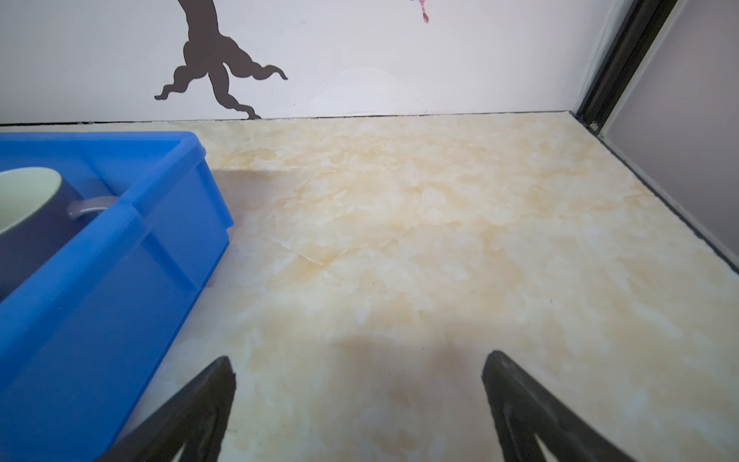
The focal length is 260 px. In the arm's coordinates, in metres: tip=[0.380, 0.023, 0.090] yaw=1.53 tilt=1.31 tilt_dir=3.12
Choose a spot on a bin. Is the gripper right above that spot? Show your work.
Bin: at (120, 224)
Where the gripper would land: (366, 424)
Gap right in the image ≈ -0.115 m
Gap up in the image ≈ 0.058 m
Image right, in the arm's axes = (cos(yaw), sin(yaw)) = (cos(1.53), sin(1.53)) = (0.041, 0.999)
Image up, in the arm's axes = (-sin(yaw), cos(yaw)) = (-0.999, 0.041)
Move = gap right × image right + gap up × image up = -0.115 × (0.041, 0.999) + 0.058 × (-0.999, 0.041) = (-0.063, -0.113) m
Target = tip + move = (0.380, 0.023) + (-0.063, -0.113) = (0.317, -0.090) m
Length of the move = √((-0.063)² + (-0.113)²) = 0.129 m
Lined up (within 0.02 m)? 0.129 ≥ 0.02, so no
